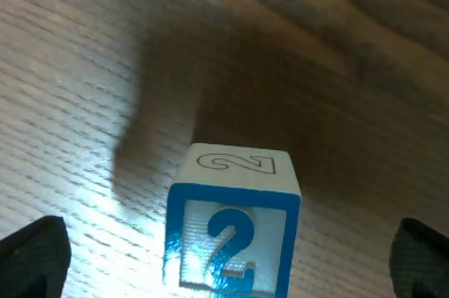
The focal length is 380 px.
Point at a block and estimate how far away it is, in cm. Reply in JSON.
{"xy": [235, 195], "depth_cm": 8.3}
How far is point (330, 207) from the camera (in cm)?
11.4
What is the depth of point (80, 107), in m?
0.113
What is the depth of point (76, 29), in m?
0.109
